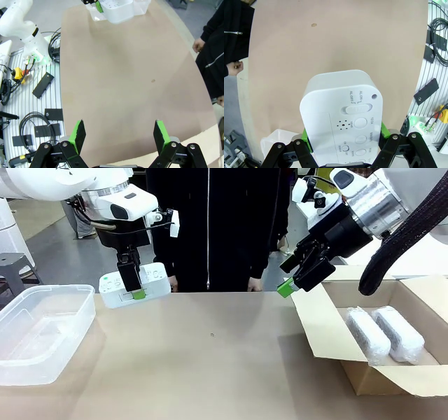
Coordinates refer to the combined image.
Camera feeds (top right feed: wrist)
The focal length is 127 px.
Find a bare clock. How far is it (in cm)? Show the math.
Pixel: (341, 119)
Edges: (302, 119), (382, 116)
Size in the image = √((382 - 302)² + (119 - 116)²) = 80 px
Actual size ≈ 6.8 cm
Distance = focal length · actual size / size in the image = 127 · 6.8 / 80 = 10.8 cm
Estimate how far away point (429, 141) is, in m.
0.430
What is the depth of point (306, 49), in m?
0.361
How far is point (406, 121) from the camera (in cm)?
53.4
